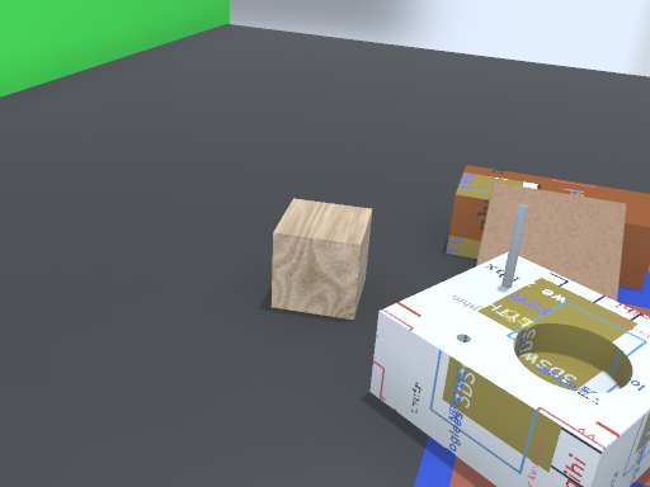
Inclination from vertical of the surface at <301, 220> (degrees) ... 90
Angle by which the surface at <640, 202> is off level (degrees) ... 0
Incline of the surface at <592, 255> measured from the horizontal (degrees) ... 34
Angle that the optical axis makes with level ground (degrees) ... 27
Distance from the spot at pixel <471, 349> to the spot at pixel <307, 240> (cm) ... 10.9
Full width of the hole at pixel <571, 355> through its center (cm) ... 4.5
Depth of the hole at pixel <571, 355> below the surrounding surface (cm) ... 1.4
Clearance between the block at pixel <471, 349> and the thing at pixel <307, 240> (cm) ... 4.7
